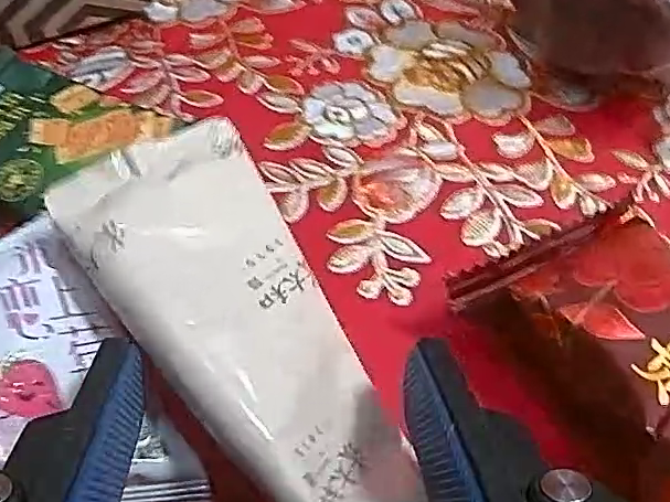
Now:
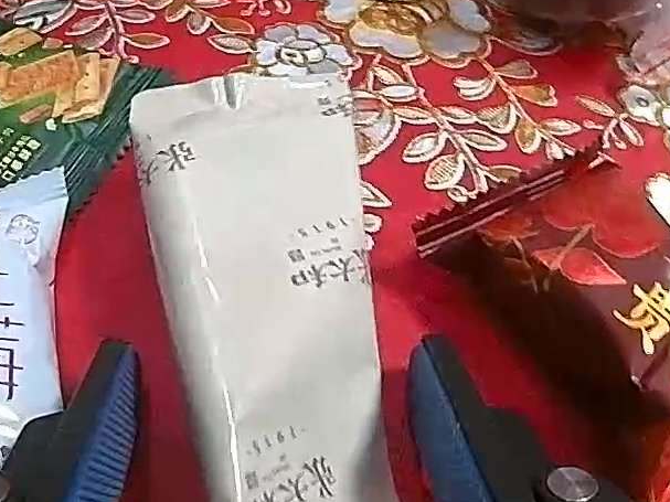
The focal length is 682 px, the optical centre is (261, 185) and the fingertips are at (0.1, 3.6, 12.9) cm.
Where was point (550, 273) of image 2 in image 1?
[573, 328]
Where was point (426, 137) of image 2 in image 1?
[465, 194]
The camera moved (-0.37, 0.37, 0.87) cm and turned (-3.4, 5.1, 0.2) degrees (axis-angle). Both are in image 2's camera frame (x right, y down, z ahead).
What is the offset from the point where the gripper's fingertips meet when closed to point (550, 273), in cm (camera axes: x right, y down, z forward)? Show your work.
In image 1: (573, 328)
Lens distortion: too large to triangulate
Estimated depth ≈ 11.3 cm
Right of the camera ≈ 5.1 cm
Down from the camera ≈ 1.6 cm
Offset = (right, down, depth) − fingertips = (5.1, 1.6, 11.3) − (0.1, 3.6, 12.9) = (5.0, -2.0, -1.6) cm
Would the fingertips close on that exact spot? no
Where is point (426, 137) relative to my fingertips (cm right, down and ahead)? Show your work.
In image 1: (465, 194)
Lens distortion: too large to triangulate
Estimated depth ≈ 16.7 cm
Right of the camera = (x − centre x) × depth ÷ focal length = (426 − 261) × 16.7 ÷ 682 = 4.0 cm
Down from the camera = (y − centre y) × depth ÷ focal length = (137 − 185) × 16.7 ÷ 682 = -1.2 cm
Offset = (right, down, depth) − fingertips = (4.0, -1.2, 16.7) − (0.1, 3.6, 12.9) = (3.9, -4.8, 3.8) cm
Would the fingertips close on that exact spot? no
